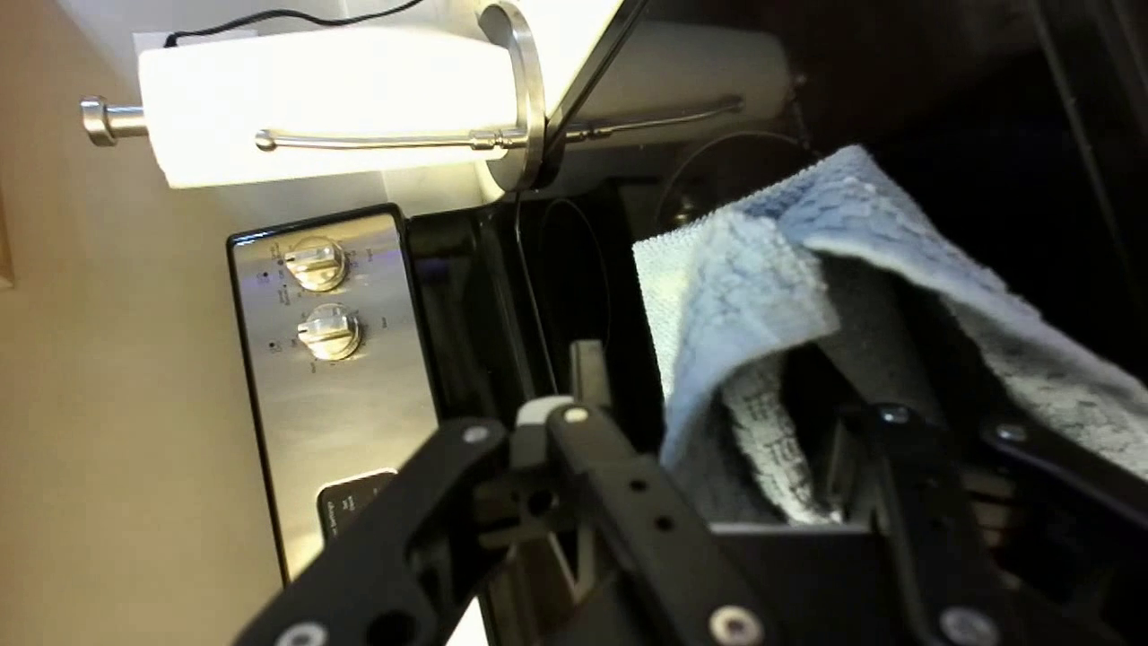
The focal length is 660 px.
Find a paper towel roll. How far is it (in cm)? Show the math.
Location: (356, 79)
Endpoints: (147, 119), (514, 84)
Size in the image = sqrt((514 - 147)**2 + (119 - 84)**2) = 369 px
Real size ~ 28.1 cm
Depth = focal length * real size / size in the image = 660 * 28.1 / 369 = 50.3 cm
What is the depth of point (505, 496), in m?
0.12
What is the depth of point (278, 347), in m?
0.60
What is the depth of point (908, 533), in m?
0.09
